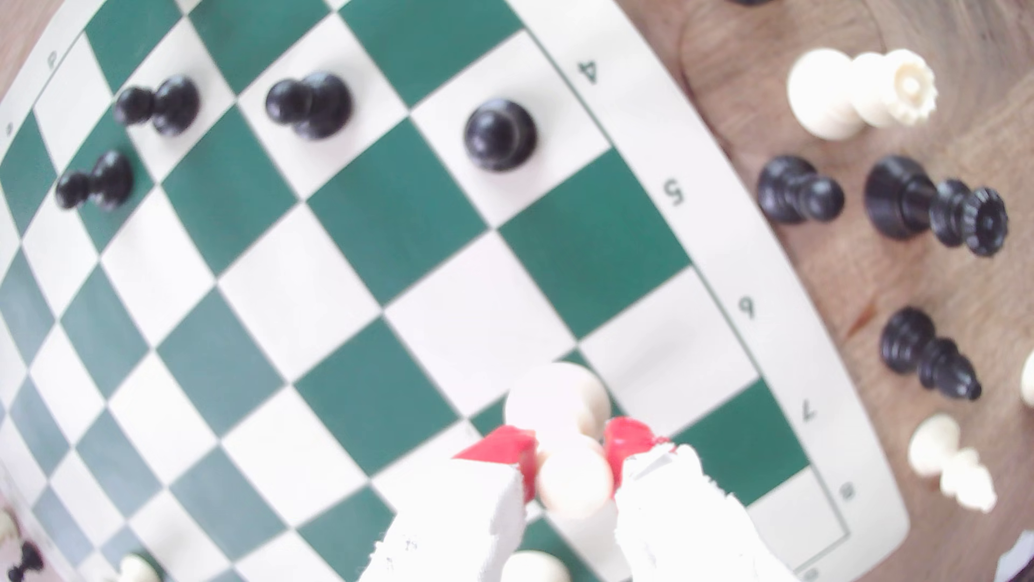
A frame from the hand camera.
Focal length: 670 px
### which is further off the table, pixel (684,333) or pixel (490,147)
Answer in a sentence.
It's pixel (490,147).

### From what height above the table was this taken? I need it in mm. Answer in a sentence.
It's 167 mm up.

